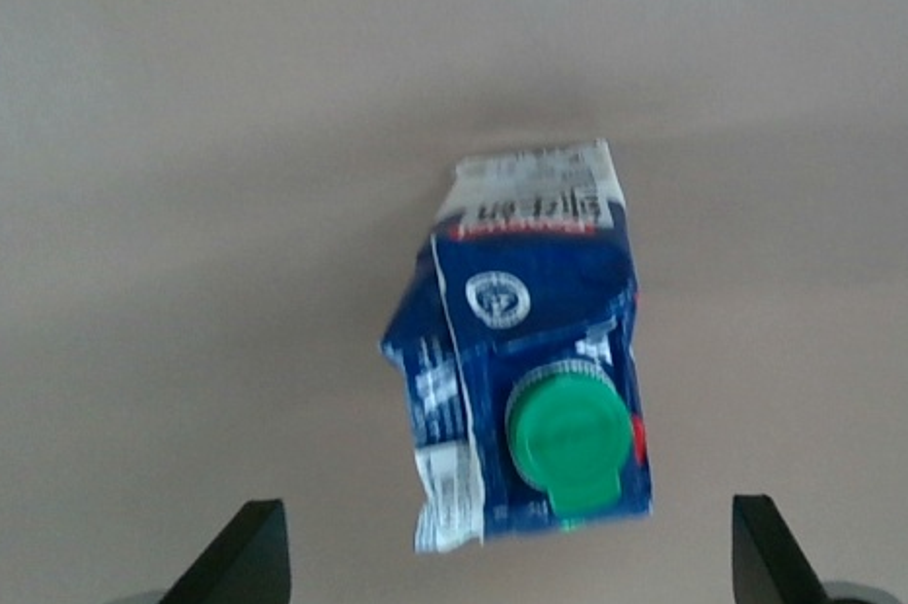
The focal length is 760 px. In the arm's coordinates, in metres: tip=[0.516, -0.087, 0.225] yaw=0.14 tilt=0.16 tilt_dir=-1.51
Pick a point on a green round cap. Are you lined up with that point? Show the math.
Green round cap: pixel (569, 427)
Where the gripper would land: (517, 438)
Error right in the picture ≈ 0.013 m
Error up in the picture ≈ 0.001 m
Picture right, in the arm's axes = (cos(yaw), sin(yaw)) = (cos(0.14), sin(0.14)) = (0.990, 0.140)
Picture up, in the arm's axes = (-sin(yaw), cos(yaw)) = (-0.140, 0.990)
Move = error right × picture right + error up × picture up = 0.013 × (0.990, 0.140) + 0.001 × (-0.140, 0.990) = (0.013, 0.003) m
New position = tip + move = (0.516, -0.087) + (0.013, 0.003) = (0.529, -0.084) m
Distance to move = √(0.013² + 0.003²) = 0.013 m
Lined up (within 0.02 m)? 0.013 < 0.02, so yes
